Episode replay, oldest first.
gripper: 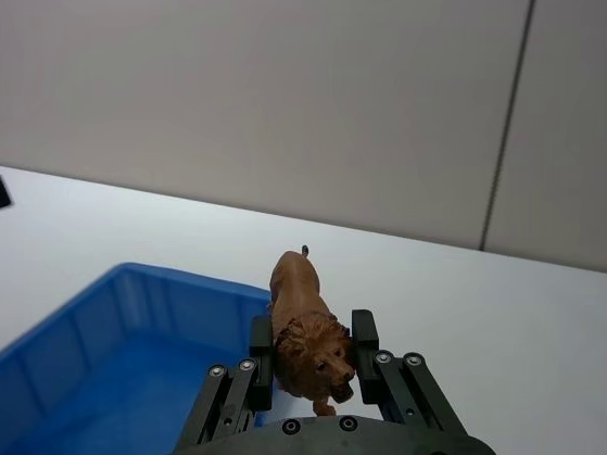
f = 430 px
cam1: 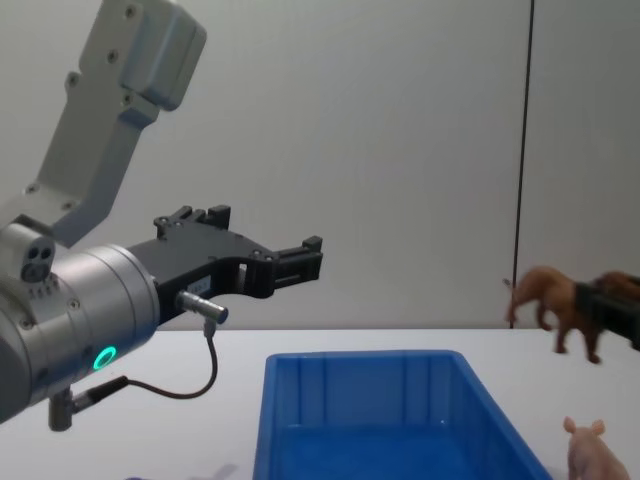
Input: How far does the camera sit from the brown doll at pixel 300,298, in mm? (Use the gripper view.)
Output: 164mm from the camera.
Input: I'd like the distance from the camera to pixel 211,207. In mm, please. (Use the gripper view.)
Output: I'd estimate 635mm.
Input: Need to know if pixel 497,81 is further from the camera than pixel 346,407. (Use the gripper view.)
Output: yes
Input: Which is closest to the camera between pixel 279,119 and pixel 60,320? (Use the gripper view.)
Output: I'd say pixel 60,320.
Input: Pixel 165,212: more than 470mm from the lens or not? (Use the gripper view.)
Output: yes
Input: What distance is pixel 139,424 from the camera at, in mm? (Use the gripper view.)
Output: 319mm or so.
